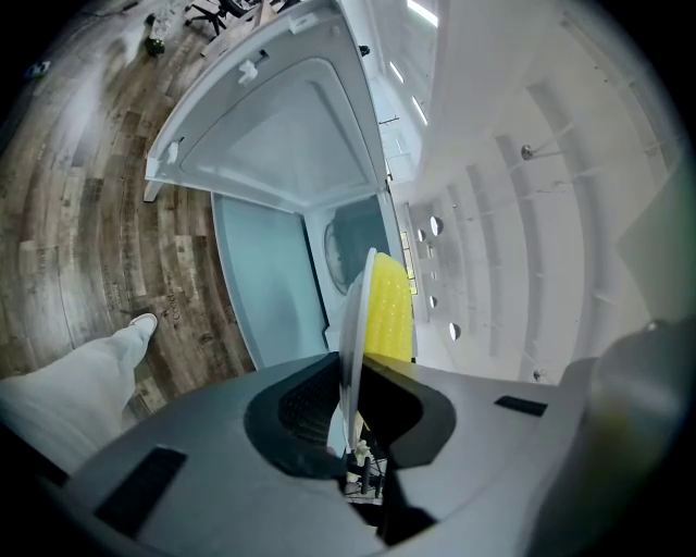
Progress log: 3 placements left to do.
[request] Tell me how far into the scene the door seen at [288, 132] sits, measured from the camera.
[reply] 143 millimetres
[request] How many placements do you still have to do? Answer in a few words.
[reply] 3 placements
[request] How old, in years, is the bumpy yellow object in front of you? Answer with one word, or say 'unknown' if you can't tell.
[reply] Unknown
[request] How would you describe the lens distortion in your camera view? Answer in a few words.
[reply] Strong fisheye curve, dark corners
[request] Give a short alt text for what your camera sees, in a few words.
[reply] Gripper near an open appliance indoors
